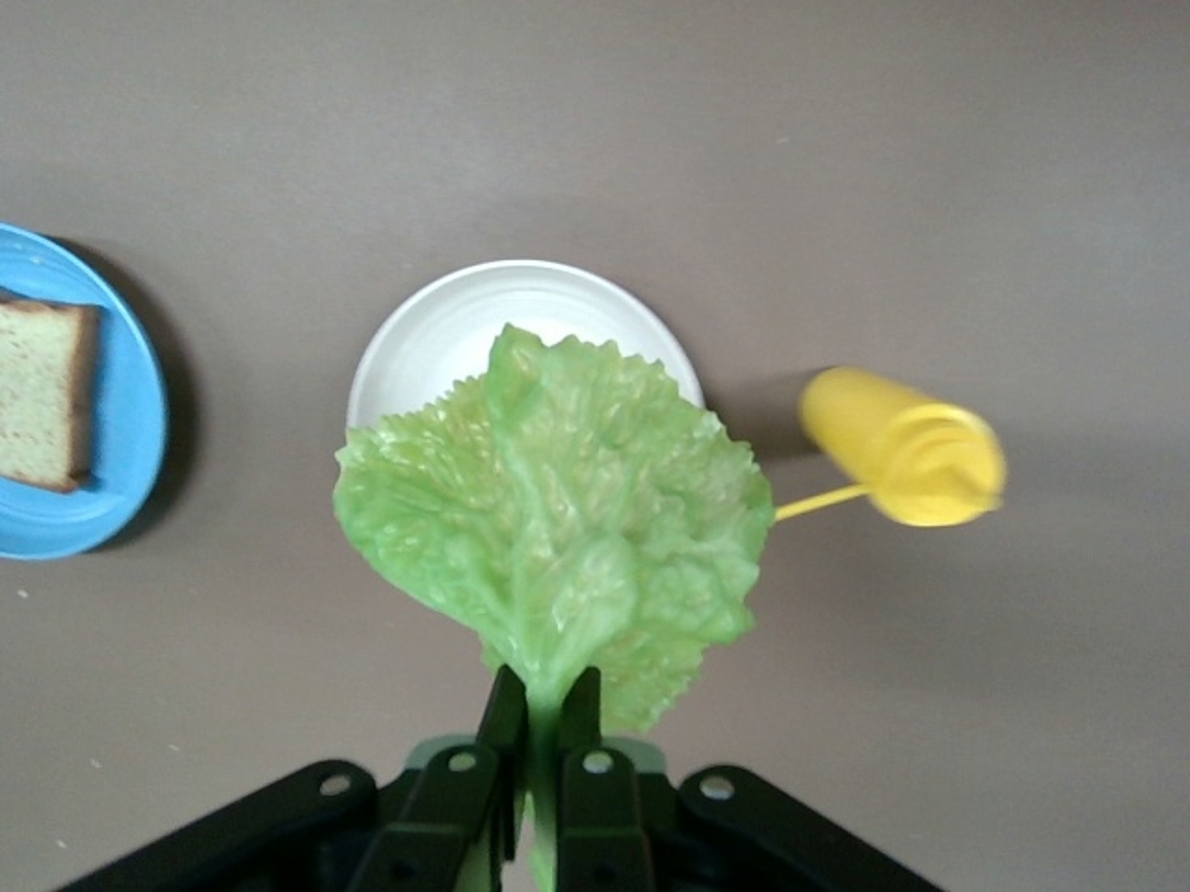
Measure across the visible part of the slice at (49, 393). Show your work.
True size ≈ 11.2 cm
Edge pixels: (49, 303), (49, 489)
Size in the image = 489 - 303 = 186 px
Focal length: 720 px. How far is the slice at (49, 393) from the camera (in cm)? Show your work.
Distance from the camera = focal length * true size / size in the image = 720 * 11.2 / 186 = 43.4 cm
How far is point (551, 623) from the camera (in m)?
0.14
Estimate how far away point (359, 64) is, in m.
0.39
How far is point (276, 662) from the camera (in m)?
0.47
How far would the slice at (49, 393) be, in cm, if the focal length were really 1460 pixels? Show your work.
Distance from the camera = focal length * true size / size in the image = 1460 * 11.2 / 186 = 87.9 cm
